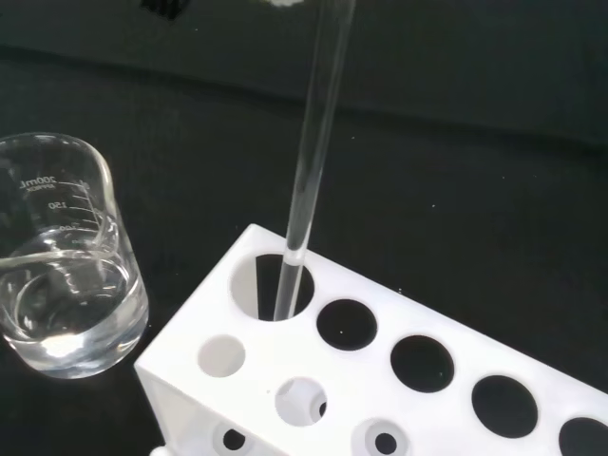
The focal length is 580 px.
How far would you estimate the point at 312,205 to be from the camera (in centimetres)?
19.2

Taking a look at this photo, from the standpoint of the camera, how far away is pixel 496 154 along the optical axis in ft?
1.26

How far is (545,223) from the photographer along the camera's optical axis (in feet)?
1.15

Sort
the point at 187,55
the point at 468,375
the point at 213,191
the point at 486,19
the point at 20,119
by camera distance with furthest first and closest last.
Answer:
1. the point at 486,19
2. the point at 187,55
3. the point at 20,119
4. the point at 213,191
5. the point at 468,375

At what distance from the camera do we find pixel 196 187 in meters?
0.35

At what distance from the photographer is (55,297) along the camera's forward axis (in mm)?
263

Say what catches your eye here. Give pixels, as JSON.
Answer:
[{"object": "clear glass rod", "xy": [309, 161]}]

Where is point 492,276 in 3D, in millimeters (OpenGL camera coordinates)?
(103, -27, -325)

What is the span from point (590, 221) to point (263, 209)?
0.20m

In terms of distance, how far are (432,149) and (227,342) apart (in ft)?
0.77

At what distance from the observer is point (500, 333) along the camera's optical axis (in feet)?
0.99

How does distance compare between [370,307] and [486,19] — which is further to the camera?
[486,19]

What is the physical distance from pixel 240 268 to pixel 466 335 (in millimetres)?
84

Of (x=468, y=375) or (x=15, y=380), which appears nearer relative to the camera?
(x=468, y=375)

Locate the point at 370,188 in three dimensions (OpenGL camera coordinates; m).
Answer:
(0.039, 0.025, -0.361)

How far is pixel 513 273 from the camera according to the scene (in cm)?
32.7

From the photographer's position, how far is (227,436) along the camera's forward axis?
0.850 feet

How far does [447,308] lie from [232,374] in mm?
157
